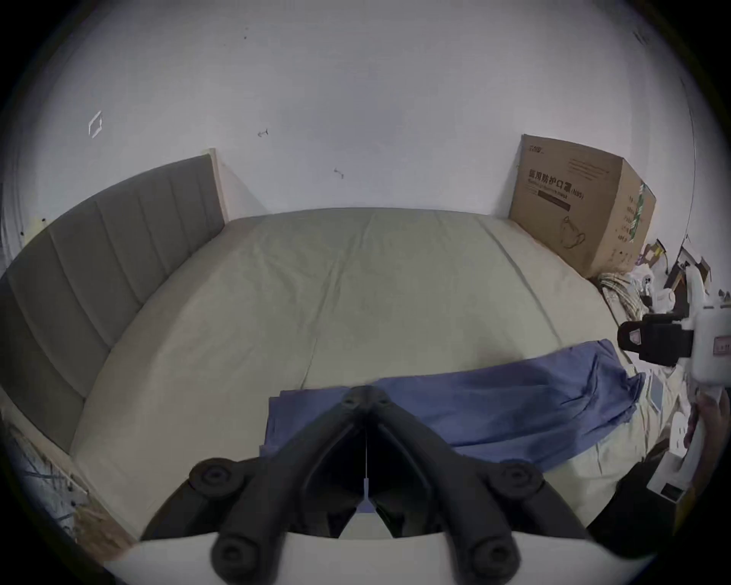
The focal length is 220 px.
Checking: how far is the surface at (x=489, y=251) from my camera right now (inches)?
~24.3 in

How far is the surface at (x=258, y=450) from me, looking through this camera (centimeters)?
~19.8 cm

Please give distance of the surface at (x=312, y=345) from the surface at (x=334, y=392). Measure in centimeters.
~9.2 cm

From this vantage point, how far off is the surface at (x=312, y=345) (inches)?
~13.2 in

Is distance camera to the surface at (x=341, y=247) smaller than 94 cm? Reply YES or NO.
YES

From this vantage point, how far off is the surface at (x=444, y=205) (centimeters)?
~96.6 cm

